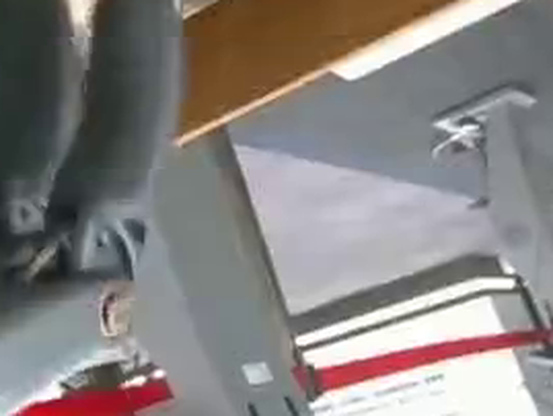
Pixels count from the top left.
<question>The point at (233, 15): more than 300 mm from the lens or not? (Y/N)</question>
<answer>N</answer>
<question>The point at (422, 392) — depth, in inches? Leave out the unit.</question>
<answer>232.9</answer>
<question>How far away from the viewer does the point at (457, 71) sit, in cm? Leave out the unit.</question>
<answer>316.1</answer>
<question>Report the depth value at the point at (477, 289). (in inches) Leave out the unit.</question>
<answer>231.0</answer>
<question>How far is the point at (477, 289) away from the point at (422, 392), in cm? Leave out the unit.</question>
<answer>71.7</answer>
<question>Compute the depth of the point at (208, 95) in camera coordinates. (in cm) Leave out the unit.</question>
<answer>17.3</answer>
